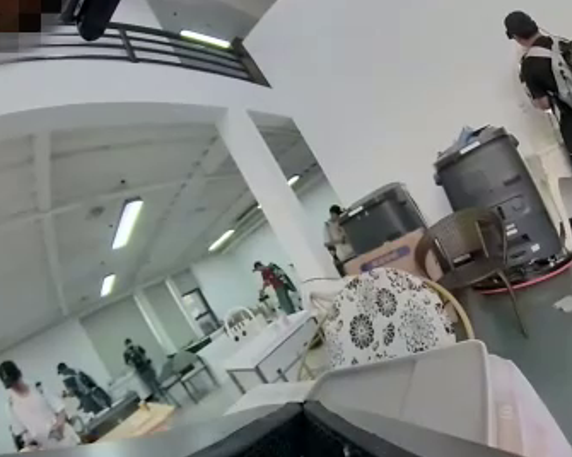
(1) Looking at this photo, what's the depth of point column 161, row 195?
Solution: 337.2 centimetres.
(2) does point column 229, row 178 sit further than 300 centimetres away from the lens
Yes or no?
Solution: Yes.
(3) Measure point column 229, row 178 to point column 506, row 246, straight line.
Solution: 372.2 centimetres.
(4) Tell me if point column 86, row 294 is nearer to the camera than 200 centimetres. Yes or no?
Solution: No.
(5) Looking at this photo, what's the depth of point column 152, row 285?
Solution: 496.4 centimetres.
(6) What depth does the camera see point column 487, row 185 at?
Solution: 134.3 centimetres.
